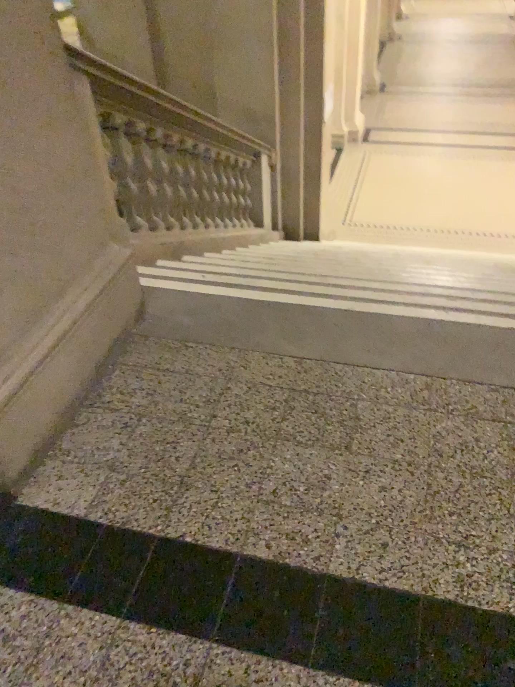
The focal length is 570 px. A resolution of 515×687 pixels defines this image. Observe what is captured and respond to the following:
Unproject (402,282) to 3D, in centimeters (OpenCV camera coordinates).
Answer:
(71, -26, 277)

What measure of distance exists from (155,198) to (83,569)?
2.34 metres

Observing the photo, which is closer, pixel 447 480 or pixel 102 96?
pixel 447 480

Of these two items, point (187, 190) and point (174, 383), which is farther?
point (187, 190)

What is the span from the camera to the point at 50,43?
56.7 inches

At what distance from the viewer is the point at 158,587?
1255 millimetres

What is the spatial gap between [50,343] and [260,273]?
4.08 feet

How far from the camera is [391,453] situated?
4.98 ft

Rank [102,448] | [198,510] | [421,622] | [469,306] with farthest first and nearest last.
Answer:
[469,306] > [102,448] > [198,510] > [421,622]

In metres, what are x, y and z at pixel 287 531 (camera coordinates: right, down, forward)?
(0.07, 0.46, 1.35)

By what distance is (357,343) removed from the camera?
188 centimetres

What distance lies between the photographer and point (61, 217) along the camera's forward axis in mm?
1562

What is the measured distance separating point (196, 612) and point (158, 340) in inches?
37.7

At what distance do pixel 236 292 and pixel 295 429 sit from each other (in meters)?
0.76

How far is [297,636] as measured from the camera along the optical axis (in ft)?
3.80

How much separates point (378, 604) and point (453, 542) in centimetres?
24

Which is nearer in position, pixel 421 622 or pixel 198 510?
pixel 421 622

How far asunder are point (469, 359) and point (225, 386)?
30.6 inches

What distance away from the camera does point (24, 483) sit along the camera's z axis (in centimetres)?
148

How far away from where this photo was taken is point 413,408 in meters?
1.65

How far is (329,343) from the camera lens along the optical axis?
6.19 ft

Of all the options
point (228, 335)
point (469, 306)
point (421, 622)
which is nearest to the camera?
point (421, 622)

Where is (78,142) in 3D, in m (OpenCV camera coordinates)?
(-0.49, -0.53, 1.57)
